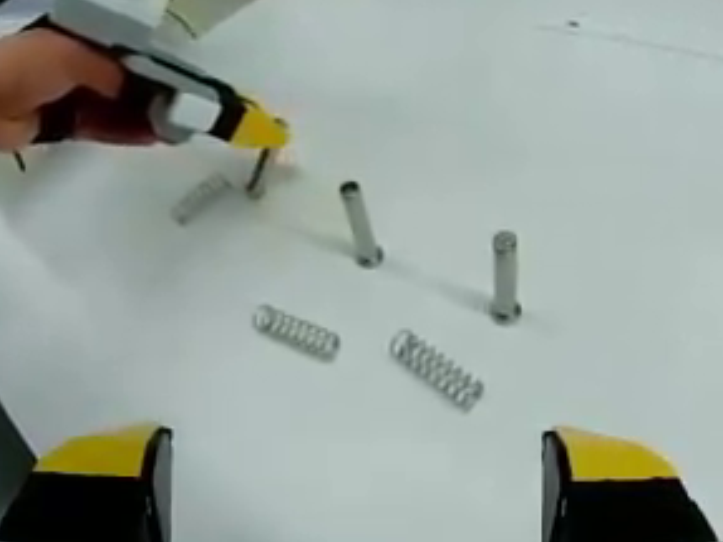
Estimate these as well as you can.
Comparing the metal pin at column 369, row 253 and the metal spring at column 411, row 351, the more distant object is the metal pin.
